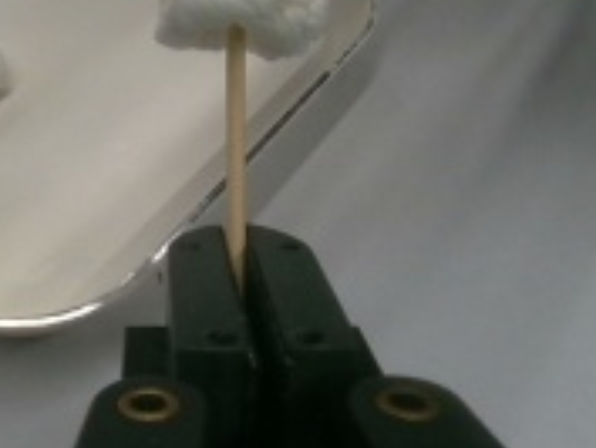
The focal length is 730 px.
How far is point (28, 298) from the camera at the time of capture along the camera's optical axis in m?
0.140

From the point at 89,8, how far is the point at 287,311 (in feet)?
0.469

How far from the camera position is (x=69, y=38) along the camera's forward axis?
0.185m

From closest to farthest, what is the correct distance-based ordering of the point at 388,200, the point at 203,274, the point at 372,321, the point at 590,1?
the point at 203,274, the point at 372,321, the point at 388,200, the point at 590,1

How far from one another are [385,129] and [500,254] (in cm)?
4.3

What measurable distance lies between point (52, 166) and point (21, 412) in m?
0.058

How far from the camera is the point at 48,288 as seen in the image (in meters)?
0.143

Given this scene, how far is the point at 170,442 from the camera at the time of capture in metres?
0.063

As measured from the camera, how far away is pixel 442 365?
161 millimetres

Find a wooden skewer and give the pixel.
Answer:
(240,96)

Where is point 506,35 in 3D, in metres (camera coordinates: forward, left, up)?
(0.237, -0.061, 0.057)

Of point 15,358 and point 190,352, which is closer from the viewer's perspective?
point 190,352

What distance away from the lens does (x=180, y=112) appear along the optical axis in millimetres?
181

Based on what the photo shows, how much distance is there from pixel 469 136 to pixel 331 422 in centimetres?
14.4

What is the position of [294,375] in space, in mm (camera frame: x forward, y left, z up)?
(75, 1, -15)

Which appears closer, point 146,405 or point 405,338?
point 146,405

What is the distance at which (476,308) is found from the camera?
0.566 feet

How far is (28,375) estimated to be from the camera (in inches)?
5.22
